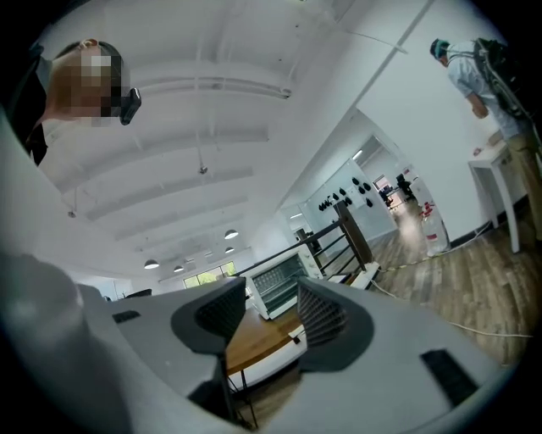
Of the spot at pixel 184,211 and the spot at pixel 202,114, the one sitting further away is the spot at pixel 184,211.
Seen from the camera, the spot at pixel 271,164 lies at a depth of 312 cm.
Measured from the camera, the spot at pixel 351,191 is 334 cm away.
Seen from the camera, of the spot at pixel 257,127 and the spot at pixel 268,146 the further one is the spot at pixel 268,146.
